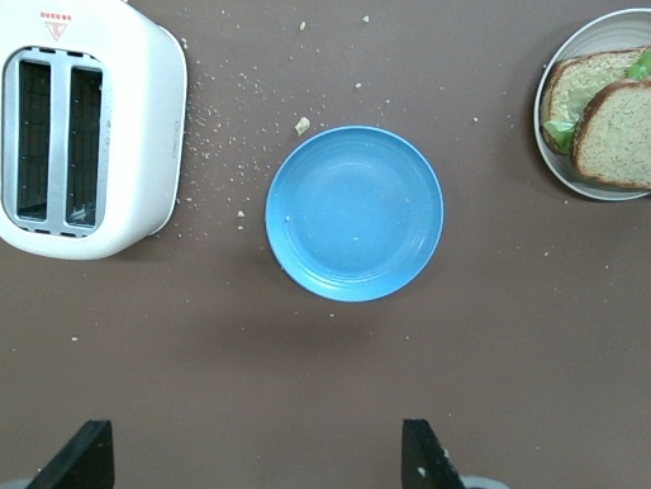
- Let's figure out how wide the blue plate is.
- It measures about 0.196 m.
